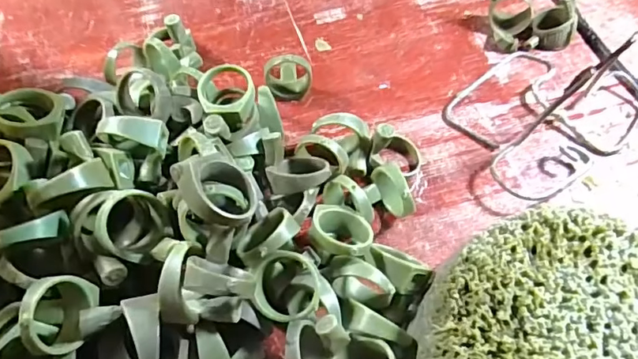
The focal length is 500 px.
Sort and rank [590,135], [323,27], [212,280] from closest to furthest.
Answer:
[212,280]
[590,135]
[323,27]

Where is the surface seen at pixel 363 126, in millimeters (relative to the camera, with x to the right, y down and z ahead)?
(20, -24, 227)

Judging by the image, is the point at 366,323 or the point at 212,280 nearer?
the point at 212,280

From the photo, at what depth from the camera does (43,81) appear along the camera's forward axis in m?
0.257

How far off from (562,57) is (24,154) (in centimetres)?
27.7

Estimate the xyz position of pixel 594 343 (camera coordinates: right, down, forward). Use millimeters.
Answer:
(83, 49, 150)

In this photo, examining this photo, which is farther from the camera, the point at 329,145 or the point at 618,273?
the point at 329,145

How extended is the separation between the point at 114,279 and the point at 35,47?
16.9cm

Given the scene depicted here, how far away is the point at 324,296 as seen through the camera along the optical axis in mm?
174

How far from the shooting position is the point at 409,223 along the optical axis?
22.1 centimetres

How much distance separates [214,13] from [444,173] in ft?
0.539

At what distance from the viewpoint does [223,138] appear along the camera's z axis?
207 mm

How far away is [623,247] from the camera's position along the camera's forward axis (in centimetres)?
17.2

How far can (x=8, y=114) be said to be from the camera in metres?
0.204

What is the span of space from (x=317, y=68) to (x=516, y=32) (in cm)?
12.0

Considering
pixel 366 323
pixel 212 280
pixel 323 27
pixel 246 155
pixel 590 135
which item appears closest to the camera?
pixel 212 280

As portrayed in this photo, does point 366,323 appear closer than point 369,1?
Yes

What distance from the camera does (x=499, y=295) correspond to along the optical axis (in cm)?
15.6

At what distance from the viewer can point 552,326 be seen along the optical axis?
0.498ft

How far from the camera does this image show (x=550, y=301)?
156 mm

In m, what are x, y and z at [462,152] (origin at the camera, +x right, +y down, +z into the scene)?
(0.070, -0.013, 0.244)

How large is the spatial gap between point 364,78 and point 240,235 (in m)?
0.129

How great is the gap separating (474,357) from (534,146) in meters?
0.137
